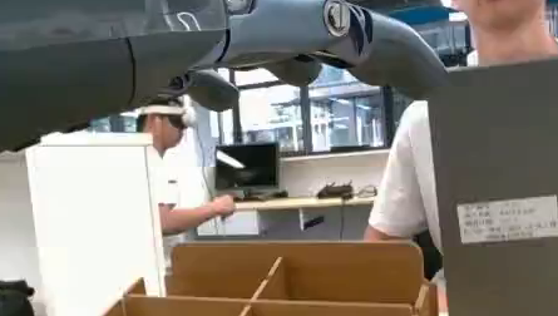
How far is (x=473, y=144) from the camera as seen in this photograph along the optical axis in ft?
1.19

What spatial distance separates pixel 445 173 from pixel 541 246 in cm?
8.4

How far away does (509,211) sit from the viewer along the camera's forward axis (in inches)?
14.30

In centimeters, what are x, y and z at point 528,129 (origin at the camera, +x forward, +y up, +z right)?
(34.8, 1.9, 16.5)

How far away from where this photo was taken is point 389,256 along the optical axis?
13.12 inches

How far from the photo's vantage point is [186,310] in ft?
1.14

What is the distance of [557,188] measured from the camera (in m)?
0.35

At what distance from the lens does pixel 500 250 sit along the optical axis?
0.37 meters

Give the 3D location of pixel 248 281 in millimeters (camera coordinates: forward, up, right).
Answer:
(381, -89, -21)

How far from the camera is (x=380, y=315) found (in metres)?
0.29

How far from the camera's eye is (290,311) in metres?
0.31

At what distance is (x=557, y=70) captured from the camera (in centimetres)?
33.5

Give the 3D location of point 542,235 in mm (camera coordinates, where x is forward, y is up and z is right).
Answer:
(360, -53, 183)
